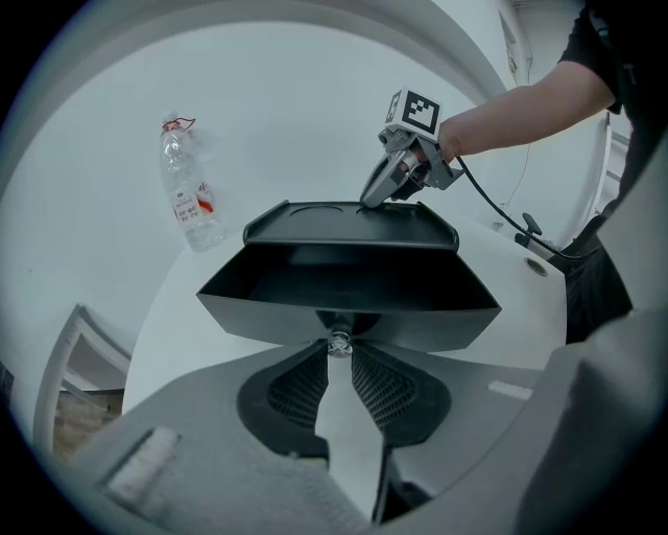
Query: Between point (318,169) and point (214,266), what's closest to the camera? Answer in a sentence.
Result: The nearer one is point (214,266).
Query: What depth does the camera see point (426,132) at? Roughly is fine. Tell me briefly.
Result: Approximately 156 mm.
Query: What's the 3D distance point (328,216) to point (263,203)? Roughly is fine. Tell me briefly.
Result: Approximately 274 mm.
Query: What's the distance from my viewpoint to point (328,216)? Roughly is fine. Tell me briefly.
Result: Around 205 mm.
Query: Compute the depth of point (263,203) in camera coordinates. Roughly is fine. Answer in a sentence.
Result: I'd estimate 384 mm.
Query: Check: point (434,149) nearer than 83 mm to camera?
Result: No
Query: In this picture, how far from the camera is point (399,133)? Roughly is fine. Tell me briefly.
Result: Roughly 181 mm.
